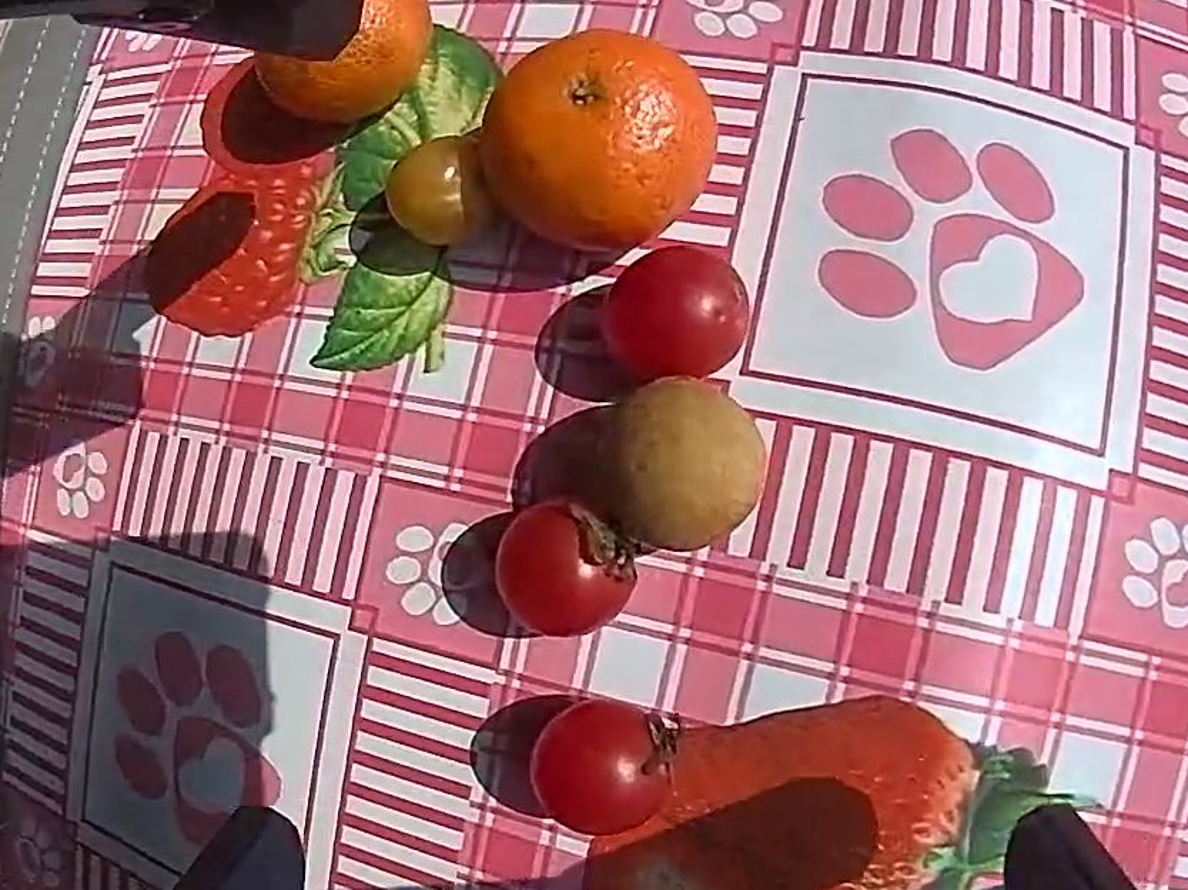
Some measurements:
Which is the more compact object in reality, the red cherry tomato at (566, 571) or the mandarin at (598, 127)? the red cherry tomato
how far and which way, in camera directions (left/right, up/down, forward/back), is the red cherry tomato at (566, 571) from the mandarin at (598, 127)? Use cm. left 0.5 cm; down 6.7 cm; forward 1.1 cm
